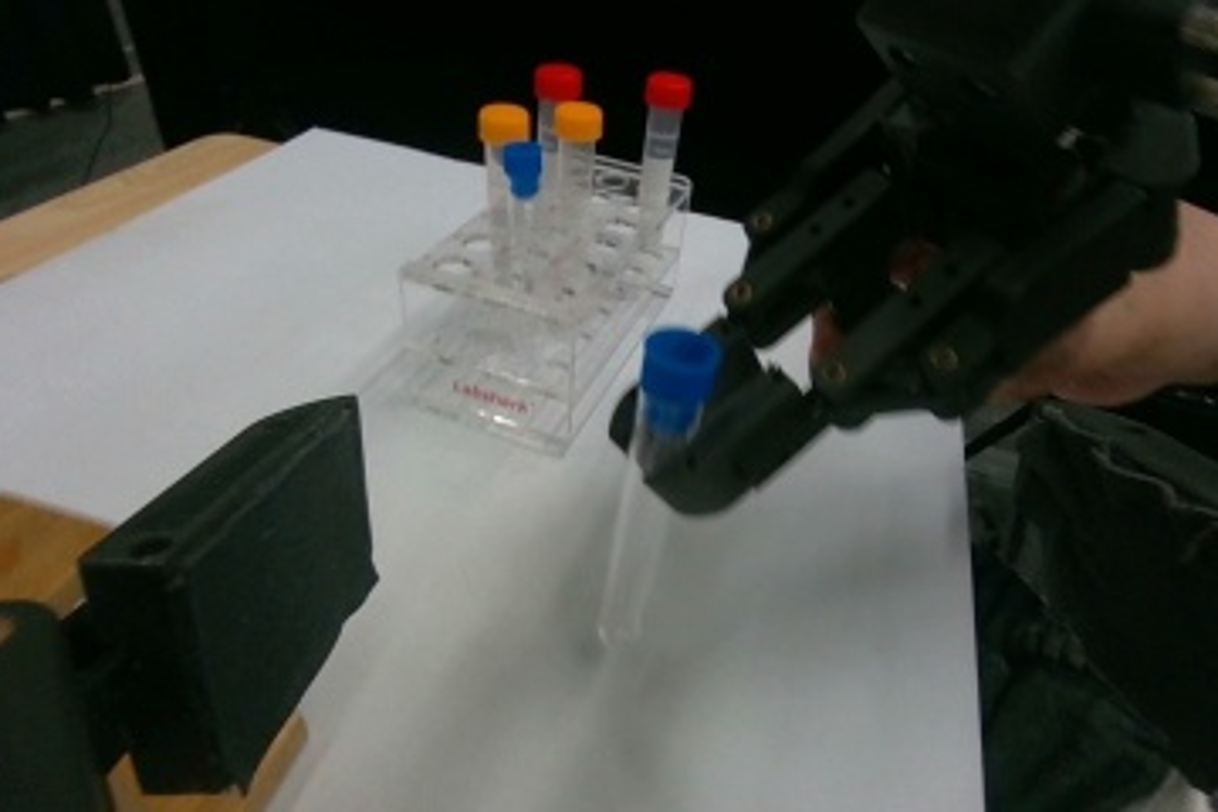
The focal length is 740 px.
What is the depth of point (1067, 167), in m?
0.153
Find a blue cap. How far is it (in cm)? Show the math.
Position in the image: (681, 350)
Edges: (673, 432), (686, 328)
Size in pixels = √((686 - 673)² + (432 - 328)²) = 105 px
Actual size ≈ 2.4 cm
Distance from the camera = focal length × actual size / size in pixels = 740 × 2.4 / 105 = 16.9 cm
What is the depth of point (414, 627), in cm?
25.6
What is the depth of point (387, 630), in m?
0.253
